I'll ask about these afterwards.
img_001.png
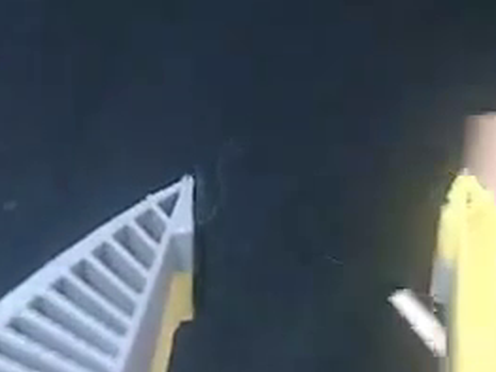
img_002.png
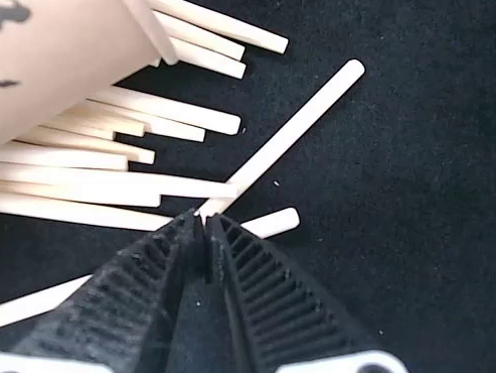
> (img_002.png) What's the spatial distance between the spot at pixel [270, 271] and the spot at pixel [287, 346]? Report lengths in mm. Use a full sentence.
The Euclidean distance from the spot at pixel [270, 271] to the spot at pixel [287, 346] measures 22 mm.
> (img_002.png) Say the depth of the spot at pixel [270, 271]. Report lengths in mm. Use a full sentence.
The estimated depth of the spot at pixel [270, 271] from the camera is 105 mm.
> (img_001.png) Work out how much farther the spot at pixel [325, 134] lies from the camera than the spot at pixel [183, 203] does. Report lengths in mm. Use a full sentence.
Subtracting the depth of the spot at pixel [183, 203] from that of the spot at pixel [325, 134] gives 144 mm.
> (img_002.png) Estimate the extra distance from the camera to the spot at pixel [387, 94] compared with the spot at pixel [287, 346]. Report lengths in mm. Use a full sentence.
Along the depth axis, the spot at pixel [387, 94] lies beyond the spot at pixel [287, 346] by 55 mm.
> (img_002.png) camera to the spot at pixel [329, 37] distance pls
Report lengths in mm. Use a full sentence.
The range from the camera to the spot at pixel [329, 37] is 141 mm.
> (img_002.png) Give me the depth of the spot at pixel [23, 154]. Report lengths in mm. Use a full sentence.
The picture puts the spot at pixel [23, 154] at a depth of 130 mm.
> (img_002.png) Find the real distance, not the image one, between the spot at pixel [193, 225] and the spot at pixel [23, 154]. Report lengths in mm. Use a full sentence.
Going straight from the spot at pixel [193, 225] to the spot at pixel [23, 154] covers 54 mm.
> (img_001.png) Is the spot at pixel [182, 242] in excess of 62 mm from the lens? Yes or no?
Yes
